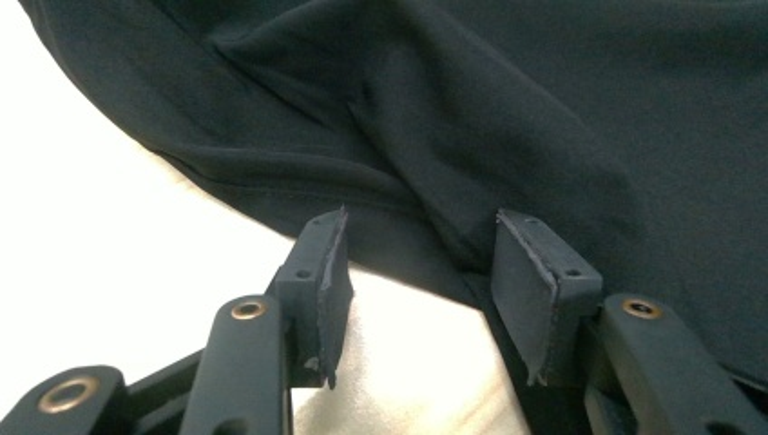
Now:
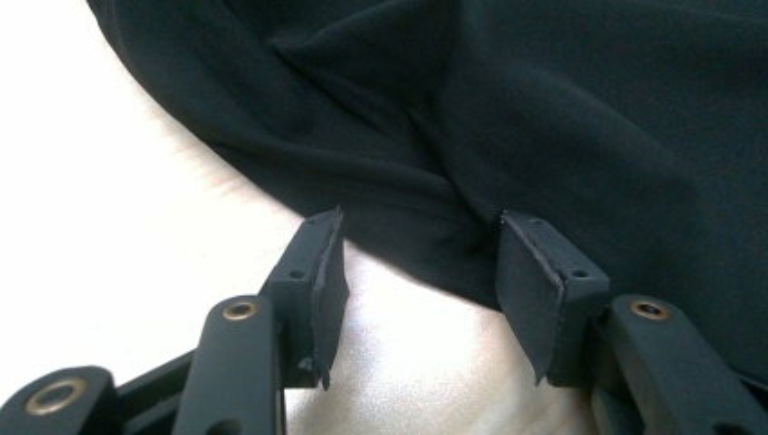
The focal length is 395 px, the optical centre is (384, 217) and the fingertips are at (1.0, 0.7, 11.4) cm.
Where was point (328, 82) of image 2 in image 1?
[269, 79]
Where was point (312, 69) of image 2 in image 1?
[252, 66]
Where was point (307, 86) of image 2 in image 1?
[247, 83]
